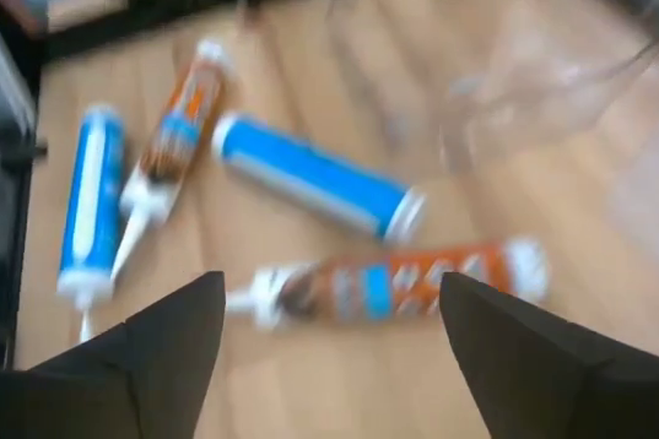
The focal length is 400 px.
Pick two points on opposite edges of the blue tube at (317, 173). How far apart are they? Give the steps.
Physical size ≈ 5.0 cm
Endpoints: (305, 202), (326, 153)
Size in pixels = √((326 - 305)² + (202 - 153)²) = 53 px
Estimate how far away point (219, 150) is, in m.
0.41
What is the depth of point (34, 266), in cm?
41.8
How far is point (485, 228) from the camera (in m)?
0.36
